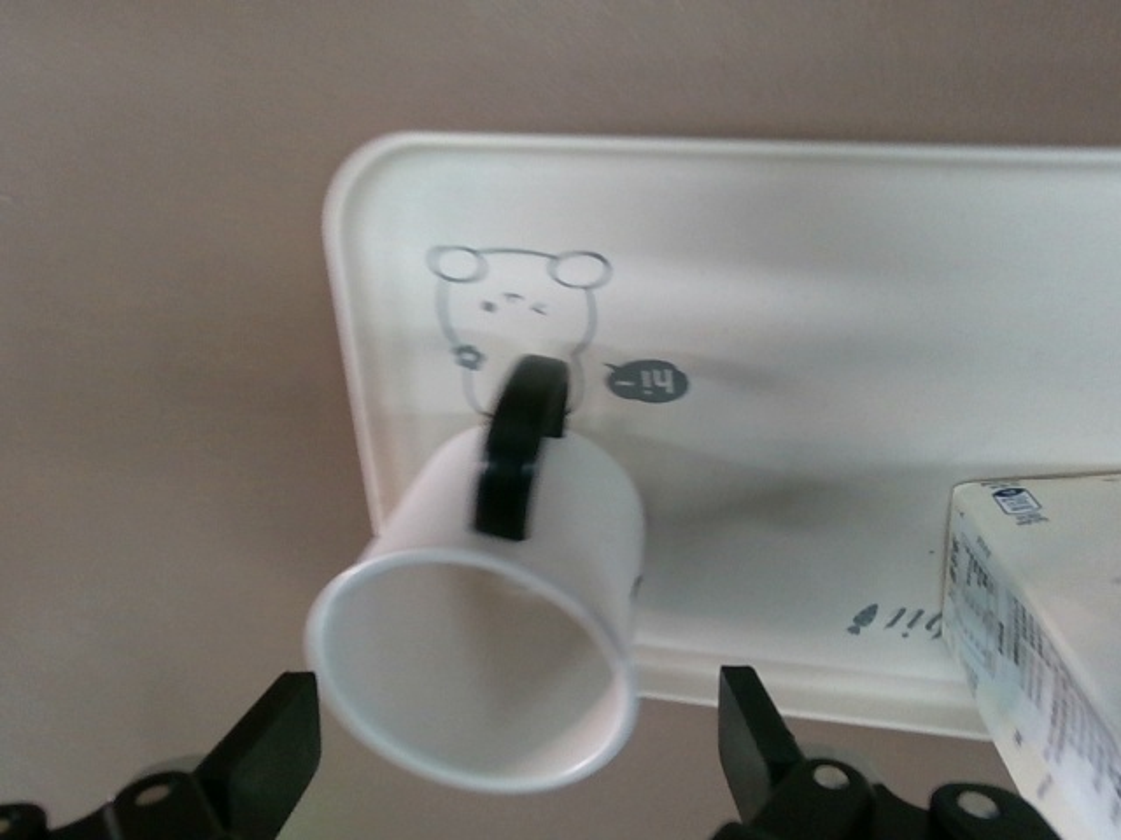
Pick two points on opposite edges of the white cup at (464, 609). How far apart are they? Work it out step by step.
True span ≈ 9.0 cm
Endpoints: (315, 603), (633, 616)
Span in pixels = √((633 − 315)² + (616 − 603)²) = 318 px
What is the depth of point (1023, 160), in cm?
18.6
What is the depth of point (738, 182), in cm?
20.1
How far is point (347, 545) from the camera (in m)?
0.294
